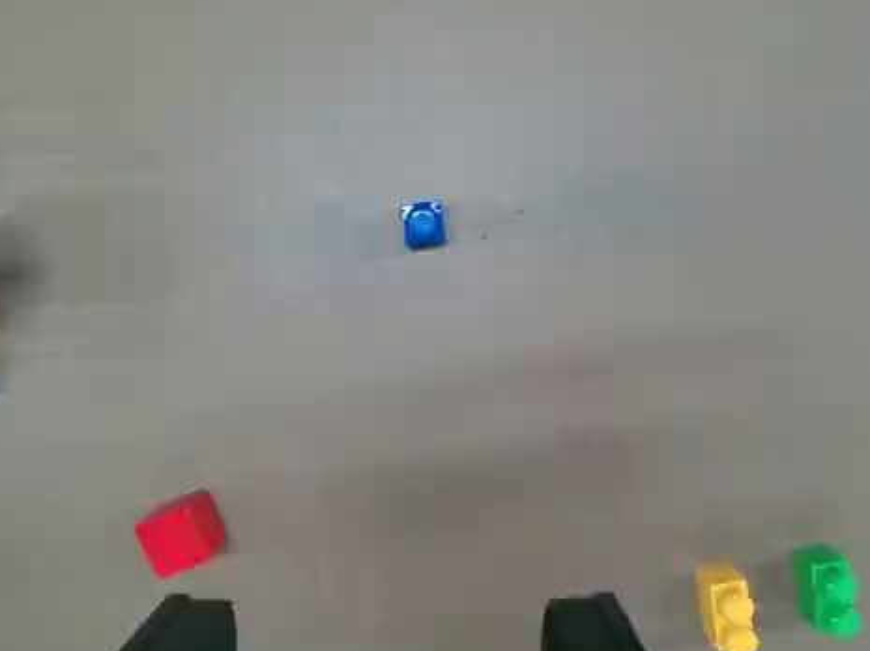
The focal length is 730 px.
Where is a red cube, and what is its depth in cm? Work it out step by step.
Position in the image: (182, 534)
Opposite edges: (144, 551), (219, 518)
Size in the image = √((219 - 144)² + (551 - 518)²) = 82 px
True size ≈ 6.3 cm
Distance from the camera = focal length · true size / size in the image = 730 · 6.3 / 82 = 56.1 cm
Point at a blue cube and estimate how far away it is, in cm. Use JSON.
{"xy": [423, 223], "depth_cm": 54.0}
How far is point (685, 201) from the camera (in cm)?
57.8
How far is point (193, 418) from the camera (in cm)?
61.0
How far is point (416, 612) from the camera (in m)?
0.640
